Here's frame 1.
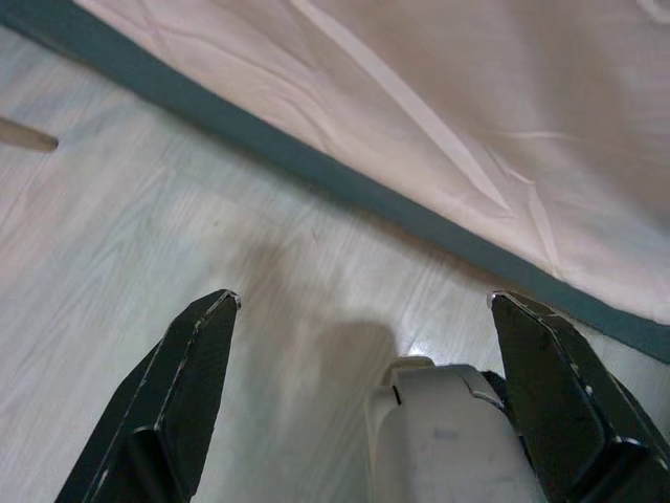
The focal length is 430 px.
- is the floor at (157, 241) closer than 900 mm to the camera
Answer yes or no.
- Yes
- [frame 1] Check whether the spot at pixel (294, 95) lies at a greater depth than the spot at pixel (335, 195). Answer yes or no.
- No
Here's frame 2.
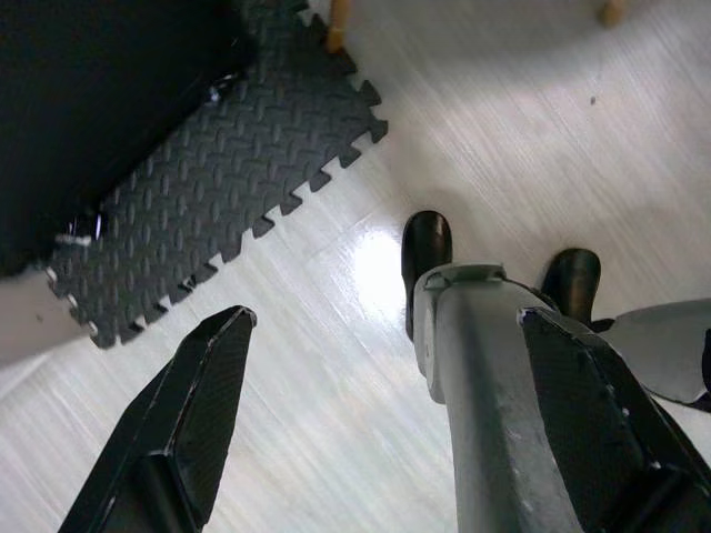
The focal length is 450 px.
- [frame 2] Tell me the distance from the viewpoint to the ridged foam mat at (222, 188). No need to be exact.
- ~604 mm
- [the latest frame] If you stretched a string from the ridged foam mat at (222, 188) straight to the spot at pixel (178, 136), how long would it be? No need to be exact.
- ~91 mm
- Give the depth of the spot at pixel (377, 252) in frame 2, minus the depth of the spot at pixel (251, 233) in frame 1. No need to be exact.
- 141 mm
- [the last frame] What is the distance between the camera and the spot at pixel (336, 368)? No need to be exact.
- ~662 mm
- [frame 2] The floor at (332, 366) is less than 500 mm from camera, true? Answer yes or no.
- No
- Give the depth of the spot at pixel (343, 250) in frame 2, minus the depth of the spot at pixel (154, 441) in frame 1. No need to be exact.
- 574 mm
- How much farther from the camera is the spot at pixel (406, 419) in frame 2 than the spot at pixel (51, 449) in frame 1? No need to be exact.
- 208 mm
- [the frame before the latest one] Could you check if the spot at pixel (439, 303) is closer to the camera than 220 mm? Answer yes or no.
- No
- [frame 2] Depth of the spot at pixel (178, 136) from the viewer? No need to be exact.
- ~602 mm
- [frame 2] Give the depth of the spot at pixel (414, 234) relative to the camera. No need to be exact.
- ~595 mm
